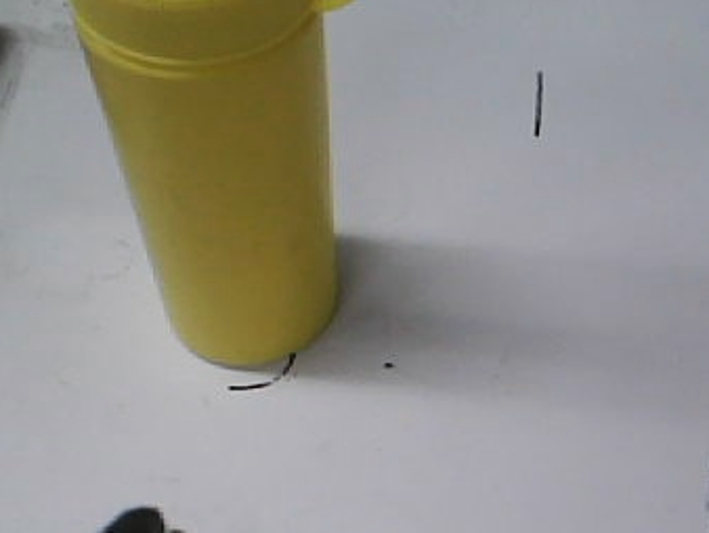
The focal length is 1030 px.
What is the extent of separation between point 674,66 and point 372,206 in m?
0.157

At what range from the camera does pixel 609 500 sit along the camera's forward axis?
337 mm

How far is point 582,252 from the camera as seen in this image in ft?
1.302

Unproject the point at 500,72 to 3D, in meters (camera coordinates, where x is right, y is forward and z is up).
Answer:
(0.064, 0.454, 0.085)

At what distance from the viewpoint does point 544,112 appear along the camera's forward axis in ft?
1.445

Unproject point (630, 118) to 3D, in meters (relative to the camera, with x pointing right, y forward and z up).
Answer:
(0.118, 0.438, 0.063)

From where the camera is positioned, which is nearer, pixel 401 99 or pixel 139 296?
pixel 139 296

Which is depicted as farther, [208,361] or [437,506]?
[208,361]

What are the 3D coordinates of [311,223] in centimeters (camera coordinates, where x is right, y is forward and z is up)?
(-1.3, 32.4, 1.3)

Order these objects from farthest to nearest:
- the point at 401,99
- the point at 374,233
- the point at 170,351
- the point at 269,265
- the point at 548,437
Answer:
the point at 401,99 → the point at 374,233 → the point at 170,351 → the point at 548,437 → the point at 269,265

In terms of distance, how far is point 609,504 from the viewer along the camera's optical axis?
336 millimetres

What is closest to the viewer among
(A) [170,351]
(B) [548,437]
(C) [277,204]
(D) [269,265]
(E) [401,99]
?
(C) [277,204]

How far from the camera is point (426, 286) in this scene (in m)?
0.389

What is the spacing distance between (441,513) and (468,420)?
36 millimetres

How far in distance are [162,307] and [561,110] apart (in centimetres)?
18.8

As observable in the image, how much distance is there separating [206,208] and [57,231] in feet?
0.434

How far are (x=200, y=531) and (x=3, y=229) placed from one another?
148 mm

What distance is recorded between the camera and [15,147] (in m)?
0.429

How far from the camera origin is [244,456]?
1.145 ft

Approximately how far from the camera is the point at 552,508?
0.335 m

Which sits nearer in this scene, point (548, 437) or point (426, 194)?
point (548, 437)

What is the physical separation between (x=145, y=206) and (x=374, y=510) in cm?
12.2

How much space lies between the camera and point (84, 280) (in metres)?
0.392
